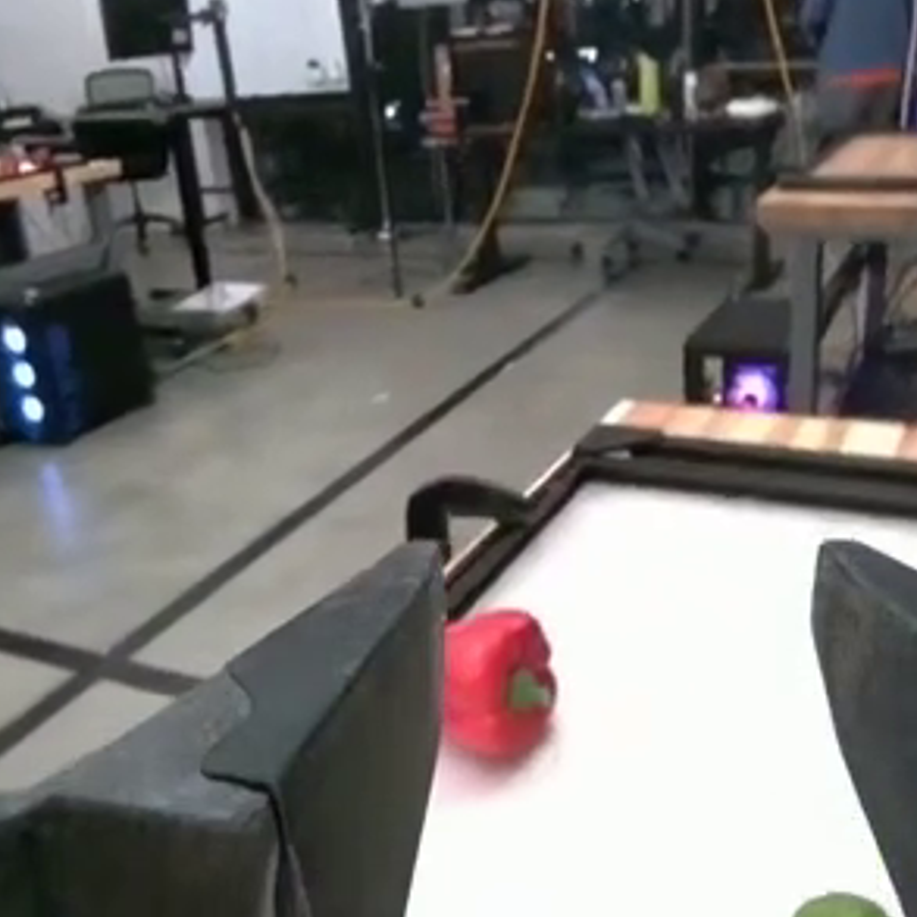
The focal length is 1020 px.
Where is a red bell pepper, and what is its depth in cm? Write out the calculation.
Pixel: (502, 690)
Endpoints: (499, 611), (499, 758)
Apparent size = 758 − 611 = 147 px
True size ≈ 7.3 cm
Distance from the camera = focal length × true size ÷ apparent size = 1020 × 7.3 ÷ 147 = 50.7 cm
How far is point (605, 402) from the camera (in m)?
3.228
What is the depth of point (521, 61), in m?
4.093
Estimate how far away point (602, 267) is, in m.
4.742
